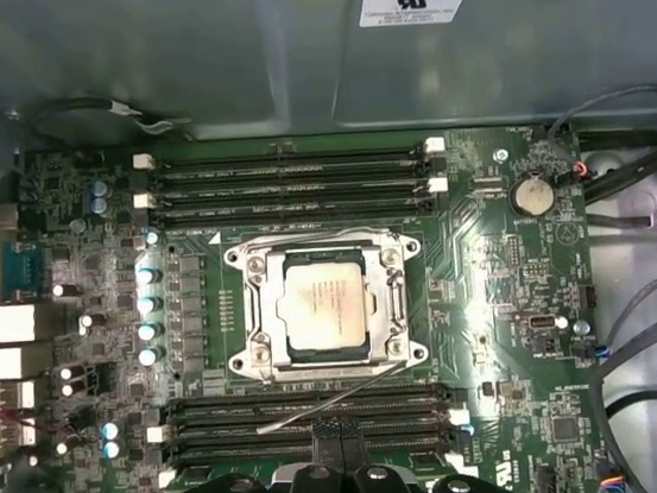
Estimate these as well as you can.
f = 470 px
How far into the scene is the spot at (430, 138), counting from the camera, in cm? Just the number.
23.8
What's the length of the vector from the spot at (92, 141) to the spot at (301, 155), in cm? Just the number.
10.7
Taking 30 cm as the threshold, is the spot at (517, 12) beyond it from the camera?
no
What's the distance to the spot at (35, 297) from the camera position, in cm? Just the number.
23.5
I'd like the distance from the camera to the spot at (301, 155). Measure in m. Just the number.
0.249
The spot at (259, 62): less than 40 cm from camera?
yes
